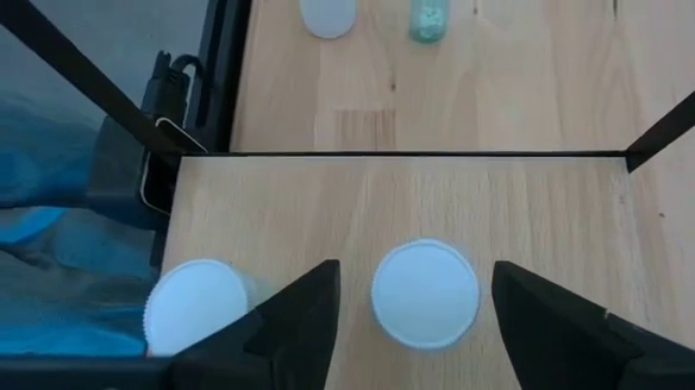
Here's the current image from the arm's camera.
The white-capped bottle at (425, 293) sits 16 millimetres from the gripper's fingertips.
